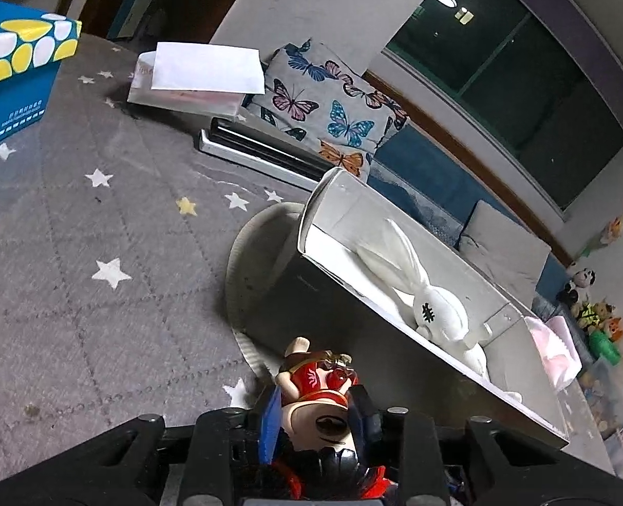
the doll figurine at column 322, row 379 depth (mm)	171
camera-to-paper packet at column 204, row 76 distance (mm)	358
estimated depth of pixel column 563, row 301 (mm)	2171
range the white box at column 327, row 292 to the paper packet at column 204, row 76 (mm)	284
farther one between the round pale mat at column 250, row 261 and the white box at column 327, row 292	round pale mat
